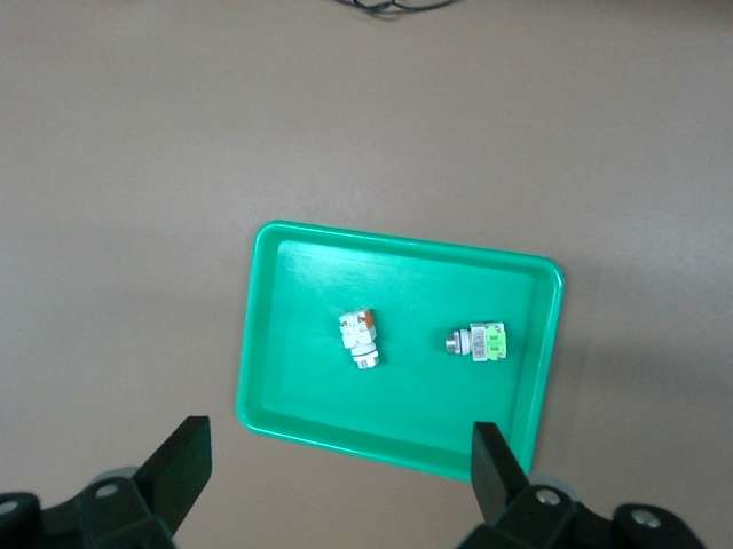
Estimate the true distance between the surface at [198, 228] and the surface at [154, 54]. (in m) 0.219 meters
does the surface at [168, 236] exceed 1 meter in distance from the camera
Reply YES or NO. NO
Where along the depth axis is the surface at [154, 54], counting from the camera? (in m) 0.536 meters
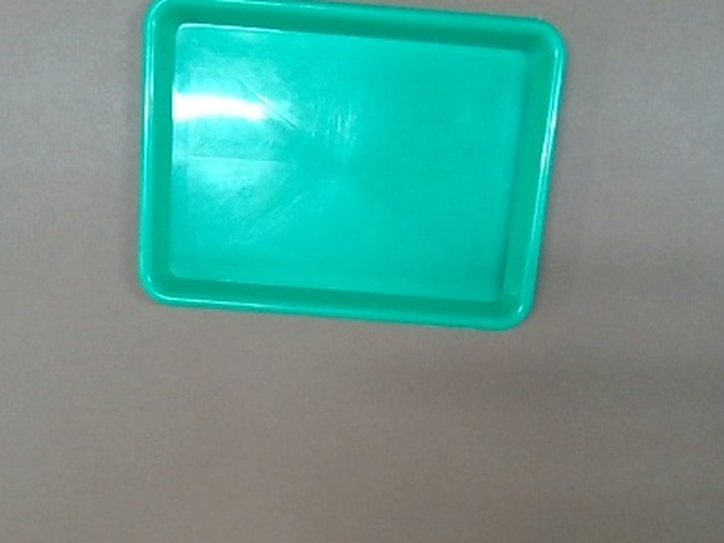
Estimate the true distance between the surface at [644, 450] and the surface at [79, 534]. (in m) 0.542 meters
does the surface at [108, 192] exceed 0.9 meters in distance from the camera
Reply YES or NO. NO
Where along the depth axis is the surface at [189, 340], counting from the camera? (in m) 0.627 meters
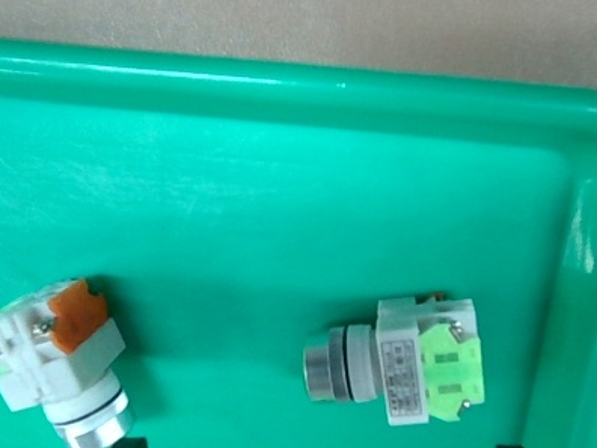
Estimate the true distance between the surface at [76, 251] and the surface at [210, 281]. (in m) 0.054 meters
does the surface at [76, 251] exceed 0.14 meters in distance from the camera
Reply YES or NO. YES
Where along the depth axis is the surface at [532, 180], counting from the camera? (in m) 0.197 meters
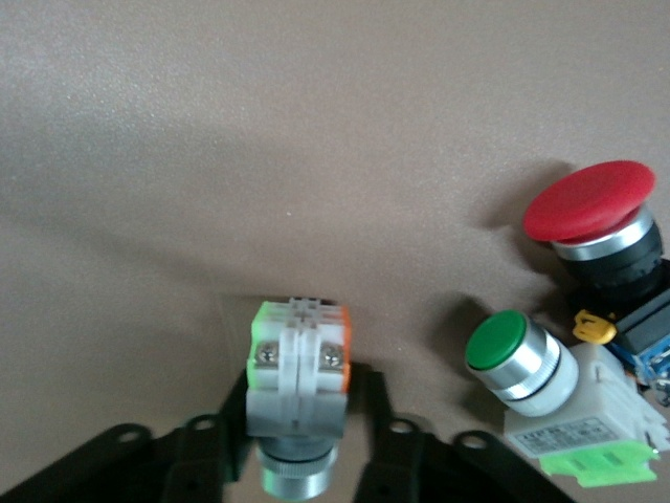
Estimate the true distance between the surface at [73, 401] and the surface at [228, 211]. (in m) 0.095 meters
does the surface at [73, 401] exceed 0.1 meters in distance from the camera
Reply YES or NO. YES
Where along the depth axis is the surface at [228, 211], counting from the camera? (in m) 0.144 meters
